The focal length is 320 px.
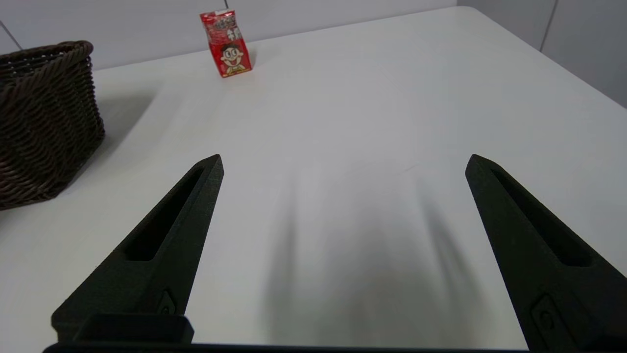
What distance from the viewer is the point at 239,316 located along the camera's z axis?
179mm

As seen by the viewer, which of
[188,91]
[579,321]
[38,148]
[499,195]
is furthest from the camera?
[188,91]

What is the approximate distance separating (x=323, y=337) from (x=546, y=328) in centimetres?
10.9

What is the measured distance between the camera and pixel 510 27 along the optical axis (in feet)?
2.20

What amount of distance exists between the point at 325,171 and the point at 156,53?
0.50 metres

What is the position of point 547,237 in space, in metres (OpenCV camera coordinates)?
(0.065, 0.016, 0.088)

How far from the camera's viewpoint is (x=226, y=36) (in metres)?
0.42

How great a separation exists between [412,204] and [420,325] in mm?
87

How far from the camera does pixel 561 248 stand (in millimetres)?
84

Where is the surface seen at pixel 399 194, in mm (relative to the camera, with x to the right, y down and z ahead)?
(63, 12, 232)

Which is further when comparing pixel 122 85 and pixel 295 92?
pixel 122 85

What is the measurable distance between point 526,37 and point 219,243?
787mm

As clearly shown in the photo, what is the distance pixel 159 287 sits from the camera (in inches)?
2.99

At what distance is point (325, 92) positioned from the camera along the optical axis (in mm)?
383

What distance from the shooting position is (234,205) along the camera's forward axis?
0.829ft

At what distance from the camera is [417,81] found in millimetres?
366

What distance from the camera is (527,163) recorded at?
0.23 m

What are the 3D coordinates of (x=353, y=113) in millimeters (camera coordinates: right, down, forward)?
(42, -68, 333)

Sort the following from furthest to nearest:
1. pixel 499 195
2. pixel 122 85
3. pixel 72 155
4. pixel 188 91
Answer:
pixel 122 85
pixel 188 91
pixel 72 155
pixel 499 195

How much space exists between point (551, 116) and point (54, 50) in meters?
0.52

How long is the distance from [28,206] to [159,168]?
12.5 centimetres

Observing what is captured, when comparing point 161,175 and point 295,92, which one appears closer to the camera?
point 161,175

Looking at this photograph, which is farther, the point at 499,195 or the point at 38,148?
the point at 38,148
